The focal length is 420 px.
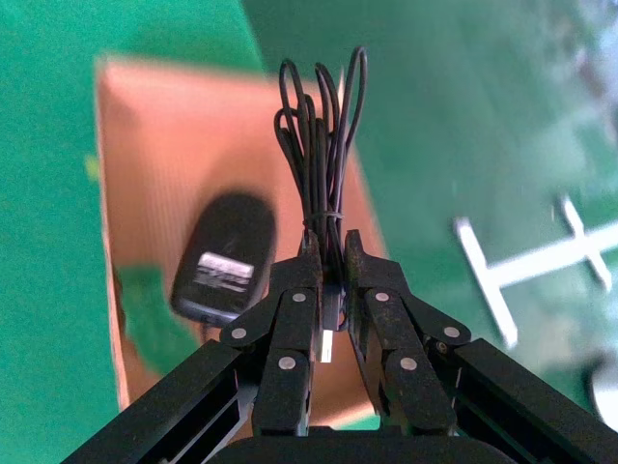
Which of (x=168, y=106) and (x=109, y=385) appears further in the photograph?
(x=168, y=106)

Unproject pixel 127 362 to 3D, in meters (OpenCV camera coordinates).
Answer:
(-0.110, 0.079, 0.252)

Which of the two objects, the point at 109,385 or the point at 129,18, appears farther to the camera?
the point at 129,18

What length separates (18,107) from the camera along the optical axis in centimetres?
27.1

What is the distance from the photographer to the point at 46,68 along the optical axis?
29.2 cm

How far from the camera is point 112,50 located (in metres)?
0.327

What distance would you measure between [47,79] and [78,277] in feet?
0.475

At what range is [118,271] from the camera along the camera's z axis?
0.884 ft

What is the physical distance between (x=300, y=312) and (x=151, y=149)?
0.253 metres

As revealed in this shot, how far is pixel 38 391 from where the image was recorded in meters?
0.221

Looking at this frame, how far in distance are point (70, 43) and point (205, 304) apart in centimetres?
21.9

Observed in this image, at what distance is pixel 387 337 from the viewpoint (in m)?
0.097

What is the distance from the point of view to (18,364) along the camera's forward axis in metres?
0.220

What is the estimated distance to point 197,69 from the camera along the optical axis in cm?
36.6

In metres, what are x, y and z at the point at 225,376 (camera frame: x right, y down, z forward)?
(-0.018, 0.031, 0.090)

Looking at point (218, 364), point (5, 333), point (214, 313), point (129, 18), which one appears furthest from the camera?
point (129, 18)

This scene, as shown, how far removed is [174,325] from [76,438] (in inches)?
3.21

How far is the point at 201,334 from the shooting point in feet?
0.929

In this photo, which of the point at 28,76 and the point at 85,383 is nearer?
the point at 85,383

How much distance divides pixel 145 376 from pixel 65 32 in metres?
0.257

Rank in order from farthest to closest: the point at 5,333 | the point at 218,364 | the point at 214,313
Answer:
the point at 214,313
the point at 5,333
the point at 218,364

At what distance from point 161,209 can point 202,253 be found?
0.149ft

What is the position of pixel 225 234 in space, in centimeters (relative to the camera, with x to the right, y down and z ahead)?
(-6.1, 0.2, 30.8)
